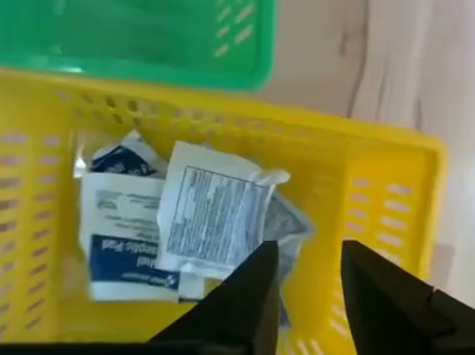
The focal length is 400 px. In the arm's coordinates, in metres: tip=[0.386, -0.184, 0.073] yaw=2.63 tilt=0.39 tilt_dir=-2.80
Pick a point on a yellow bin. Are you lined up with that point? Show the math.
Yellow bin: pixel (6, 124)
Going straight down, the gripper lands at: (268, 232)
Offset right in the image ≈ -0.088 m
Offset up in the image ≈ 0.040 m
Image right, in the arm's axes = (cos(yaw), sin(yaw)) = (cos(2.63), sin(2.63)) = (-0.872, 0.490)
Image up, in the arm's axes = (-sin(yaw), cos(yaw)) = (-0.490, -0.872)
Move = offset right * image right + offset up * image up = -0.088 * (-0.872, 0.490) + 0.040 * (-0.490, -0.872) = (0.057, -0.078) m
Goal = tip + move = (0.386, -0.184) + (0.057, -0.078) = (0.443, -0.262) m
Length of the move = sqrt(0.057^2 + (-0.078)^2) = 0.097 m
Lined up (within 0.02 m)? 0.097 >= 0.02, so no
